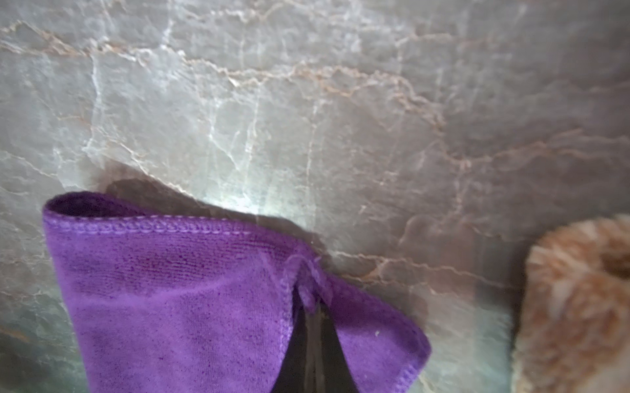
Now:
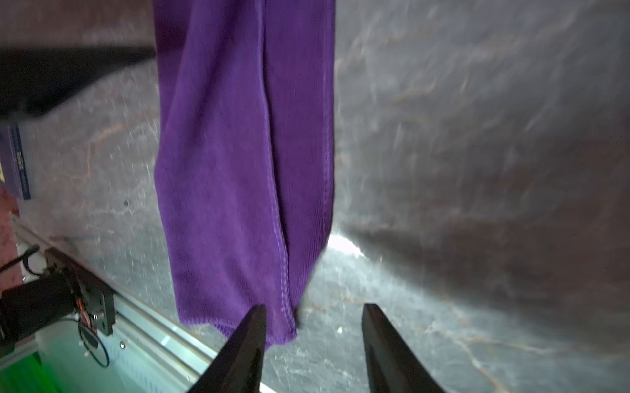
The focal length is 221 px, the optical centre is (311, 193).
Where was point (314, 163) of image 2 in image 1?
out of view
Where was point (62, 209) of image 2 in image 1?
out of view
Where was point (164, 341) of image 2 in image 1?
out of view
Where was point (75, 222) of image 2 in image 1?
out of view
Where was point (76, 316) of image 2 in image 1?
out of view
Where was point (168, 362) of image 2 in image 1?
out of view
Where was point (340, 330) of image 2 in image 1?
out of view
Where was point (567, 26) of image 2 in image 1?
out of view
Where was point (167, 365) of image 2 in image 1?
out of view
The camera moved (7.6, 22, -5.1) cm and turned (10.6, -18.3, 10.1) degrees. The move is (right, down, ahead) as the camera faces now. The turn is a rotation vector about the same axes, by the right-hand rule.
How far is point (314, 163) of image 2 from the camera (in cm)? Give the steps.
Match in image 1: out of view, so can't triangulate
Depth by eye ~ 14.0 cm
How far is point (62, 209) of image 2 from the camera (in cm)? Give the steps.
Match in image 1: out of view, so can't triangulate
Depth by eye ~ 34.2 cm
